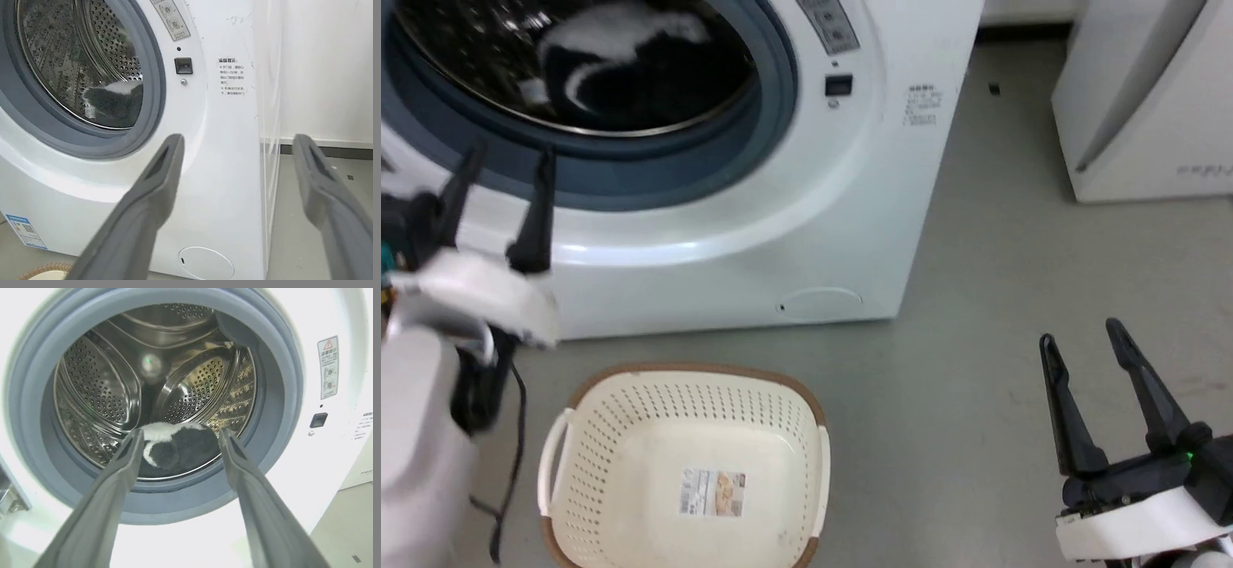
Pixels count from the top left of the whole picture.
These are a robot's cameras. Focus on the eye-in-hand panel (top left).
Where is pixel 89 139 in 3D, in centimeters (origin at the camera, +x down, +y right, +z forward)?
(-0.3, -17.7, 55.2)

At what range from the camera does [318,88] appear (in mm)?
785

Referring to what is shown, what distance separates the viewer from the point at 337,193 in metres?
0.076

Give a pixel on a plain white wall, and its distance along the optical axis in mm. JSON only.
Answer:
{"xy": [342, 39], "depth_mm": 690}

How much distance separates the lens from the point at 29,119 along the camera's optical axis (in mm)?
538

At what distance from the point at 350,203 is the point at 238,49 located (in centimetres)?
26.3

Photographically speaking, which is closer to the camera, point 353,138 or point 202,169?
point 202,169

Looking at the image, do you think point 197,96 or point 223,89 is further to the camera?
point 197,96

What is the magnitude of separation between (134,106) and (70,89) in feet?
0.493

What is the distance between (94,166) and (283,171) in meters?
0.594

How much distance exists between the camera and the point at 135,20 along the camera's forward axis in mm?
354

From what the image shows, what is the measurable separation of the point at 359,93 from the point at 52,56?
79.0 cm

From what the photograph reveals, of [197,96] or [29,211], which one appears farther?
[29,211]

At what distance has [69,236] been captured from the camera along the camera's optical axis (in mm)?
668

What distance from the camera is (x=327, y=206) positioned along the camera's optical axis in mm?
75

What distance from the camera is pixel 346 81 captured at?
74.3 cm

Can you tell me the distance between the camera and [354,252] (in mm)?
62

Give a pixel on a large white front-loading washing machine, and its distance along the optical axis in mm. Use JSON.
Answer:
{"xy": [224, 191], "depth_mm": 429}

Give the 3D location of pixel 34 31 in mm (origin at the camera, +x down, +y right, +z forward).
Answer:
(-205, -284, 557)
